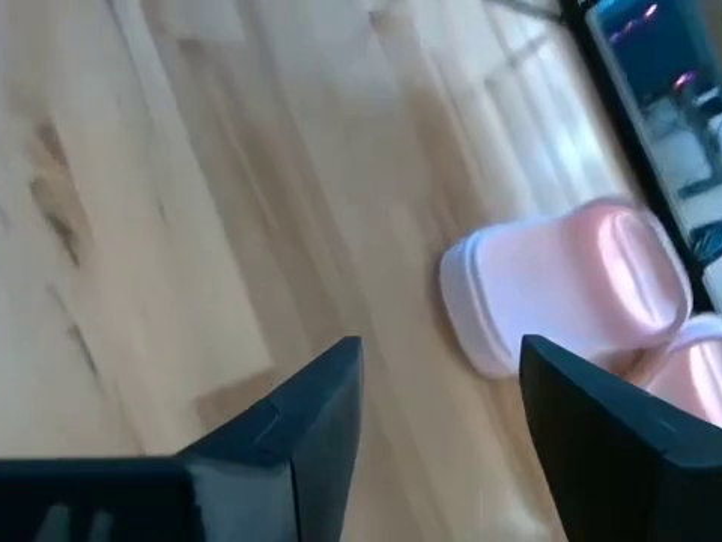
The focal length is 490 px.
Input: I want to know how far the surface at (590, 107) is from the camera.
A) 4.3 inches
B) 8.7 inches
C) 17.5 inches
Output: C
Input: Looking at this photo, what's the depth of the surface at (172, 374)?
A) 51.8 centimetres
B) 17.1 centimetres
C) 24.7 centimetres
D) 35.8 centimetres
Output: B
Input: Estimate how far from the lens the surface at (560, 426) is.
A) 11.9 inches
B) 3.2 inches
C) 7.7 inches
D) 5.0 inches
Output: B
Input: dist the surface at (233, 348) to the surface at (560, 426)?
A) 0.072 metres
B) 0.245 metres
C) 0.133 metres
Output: C
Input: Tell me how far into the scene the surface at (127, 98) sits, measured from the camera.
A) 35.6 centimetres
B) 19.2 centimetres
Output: B
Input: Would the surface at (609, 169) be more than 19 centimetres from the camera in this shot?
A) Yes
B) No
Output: A
